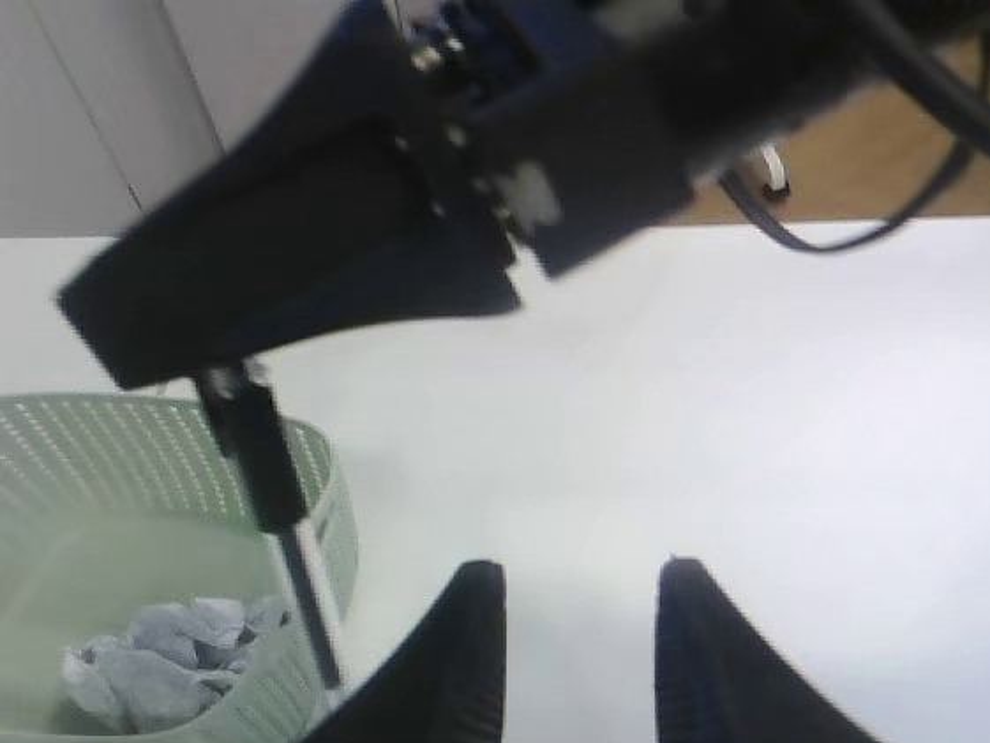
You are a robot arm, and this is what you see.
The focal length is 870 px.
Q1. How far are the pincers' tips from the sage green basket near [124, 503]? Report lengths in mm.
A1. 429

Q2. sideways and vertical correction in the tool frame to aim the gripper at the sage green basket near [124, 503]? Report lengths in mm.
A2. left: 244, down: 153

